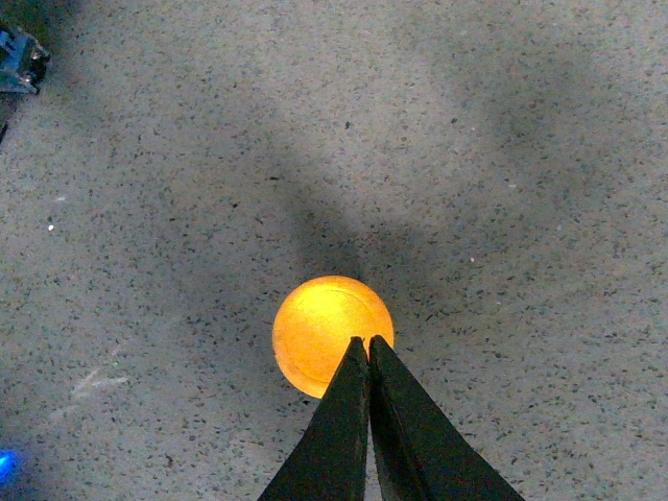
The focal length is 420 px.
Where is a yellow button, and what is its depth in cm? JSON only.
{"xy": [330, 310], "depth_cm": 12.9}
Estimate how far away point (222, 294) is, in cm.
21.0
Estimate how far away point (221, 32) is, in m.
0.25
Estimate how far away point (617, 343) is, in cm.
18.7
